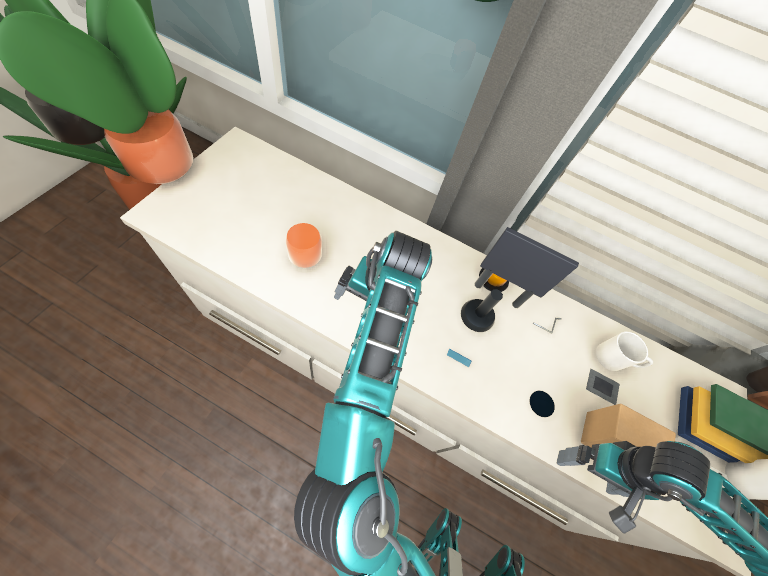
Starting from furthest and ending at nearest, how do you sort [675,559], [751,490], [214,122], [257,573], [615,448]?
[214,122] > [675,559] > [257,573] > [751,490] > [615,448]

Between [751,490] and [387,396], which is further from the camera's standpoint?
[751,490]

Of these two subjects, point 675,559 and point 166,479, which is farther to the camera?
point 675,559

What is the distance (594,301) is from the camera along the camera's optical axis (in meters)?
1.448

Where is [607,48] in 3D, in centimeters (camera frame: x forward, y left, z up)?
(79.0, -49.7, 53.2)

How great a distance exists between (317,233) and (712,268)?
123.9 cm

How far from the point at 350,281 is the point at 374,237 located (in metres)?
0.622

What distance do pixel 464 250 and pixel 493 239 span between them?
37.8 centimetres

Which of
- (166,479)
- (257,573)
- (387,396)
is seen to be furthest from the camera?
(166,479)

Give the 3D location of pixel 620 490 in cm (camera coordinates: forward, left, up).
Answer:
(66.1, -44.0, -37.7)

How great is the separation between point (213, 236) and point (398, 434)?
1.096 m

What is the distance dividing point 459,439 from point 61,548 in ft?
4.657

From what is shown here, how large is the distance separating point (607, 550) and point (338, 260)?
5.293ft

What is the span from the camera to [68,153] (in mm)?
1322

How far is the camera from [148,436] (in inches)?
55.82

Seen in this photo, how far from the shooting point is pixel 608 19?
2.471ft

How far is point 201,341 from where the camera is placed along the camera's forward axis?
1623mm

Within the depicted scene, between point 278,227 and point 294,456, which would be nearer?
point 278,227

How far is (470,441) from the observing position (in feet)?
3.725

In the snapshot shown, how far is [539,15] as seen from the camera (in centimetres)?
80.3

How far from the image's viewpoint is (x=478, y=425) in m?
0.927

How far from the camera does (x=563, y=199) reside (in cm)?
119.2

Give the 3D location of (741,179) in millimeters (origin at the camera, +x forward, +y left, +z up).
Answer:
(912, -917, 278)
